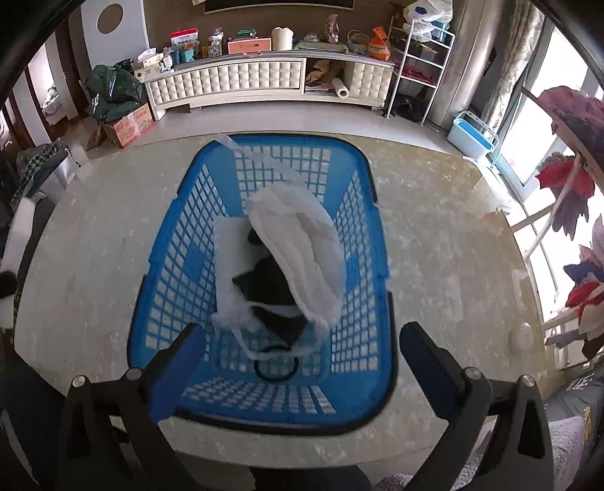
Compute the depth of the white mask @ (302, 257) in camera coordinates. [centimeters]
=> 20.0 cm
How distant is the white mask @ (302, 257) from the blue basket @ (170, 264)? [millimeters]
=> 113 mm
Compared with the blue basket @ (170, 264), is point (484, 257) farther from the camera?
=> yes
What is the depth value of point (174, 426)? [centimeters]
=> 18.7 cm
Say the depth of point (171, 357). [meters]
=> 0.072 m
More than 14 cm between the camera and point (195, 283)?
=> yes
